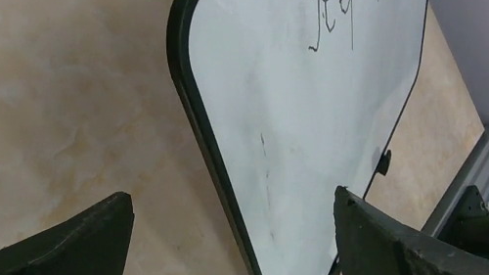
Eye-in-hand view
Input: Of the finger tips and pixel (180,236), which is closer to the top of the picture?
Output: the finger tips
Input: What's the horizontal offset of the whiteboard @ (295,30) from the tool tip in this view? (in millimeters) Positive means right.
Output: +31
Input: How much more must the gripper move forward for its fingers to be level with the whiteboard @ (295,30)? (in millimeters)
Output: 79
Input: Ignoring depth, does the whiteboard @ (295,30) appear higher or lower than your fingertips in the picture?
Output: higher
